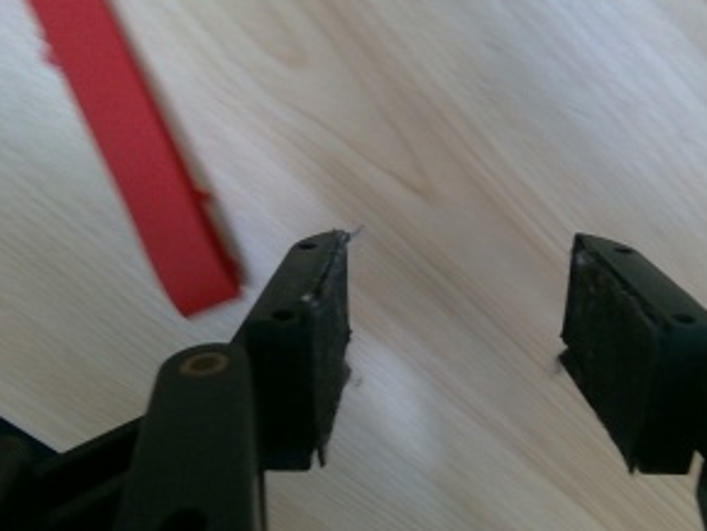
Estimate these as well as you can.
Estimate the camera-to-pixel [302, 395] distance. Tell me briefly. The distance between the lens and pixel [302, 395] is 3.1 inches.
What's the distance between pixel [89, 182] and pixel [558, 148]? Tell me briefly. The actual distance between pixel [89, 182] and pixel [558, 148] is close to 5.0 inches.
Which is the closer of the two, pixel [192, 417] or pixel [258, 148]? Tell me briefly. Of pixel [258, 148] and pixel [192, 417], the one nearer the lens is pixel [192, 417].
